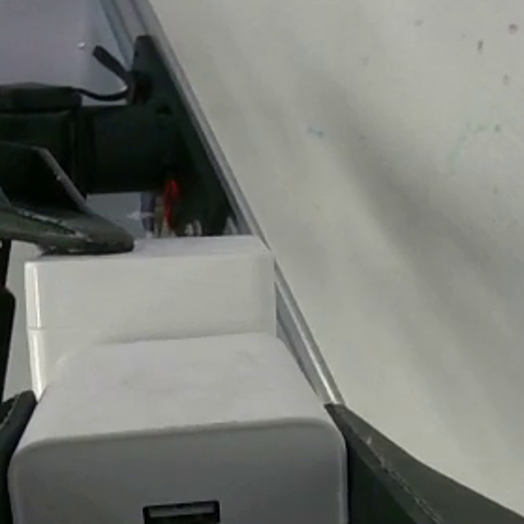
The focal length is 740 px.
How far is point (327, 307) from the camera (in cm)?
37.2
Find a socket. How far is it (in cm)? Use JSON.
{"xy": [139, 290], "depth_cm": 17.3}
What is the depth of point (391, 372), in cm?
32.6
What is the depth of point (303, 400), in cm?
12.0
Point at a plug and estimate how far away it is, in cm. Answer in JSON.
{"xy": [177, 491], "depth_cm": 11.2}
